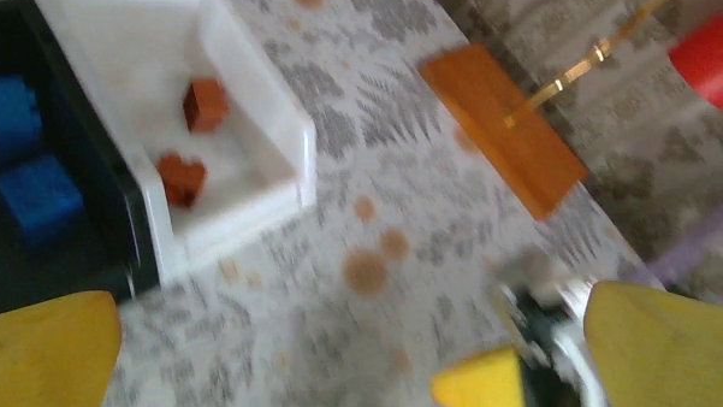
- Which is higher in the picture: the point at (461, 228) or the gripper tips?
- the point at (461, 228)
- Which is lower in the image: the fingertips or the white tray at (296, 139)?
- the fingertips
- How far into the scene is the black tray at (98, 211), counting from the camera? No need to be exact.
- 27cm
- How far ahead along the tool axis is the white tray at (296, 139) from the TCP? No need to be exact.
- 22cm
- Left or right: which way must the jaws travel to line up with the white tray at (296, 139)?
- left
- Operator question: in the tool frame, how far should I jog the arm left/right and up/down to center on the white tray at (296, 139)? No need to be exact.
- left 3cm, then down 7cm
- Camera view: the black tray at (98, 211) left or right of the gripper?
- left
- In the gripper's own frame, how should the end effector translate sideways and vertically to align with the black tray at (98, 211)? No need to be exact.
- left 14cm, then down 8cm
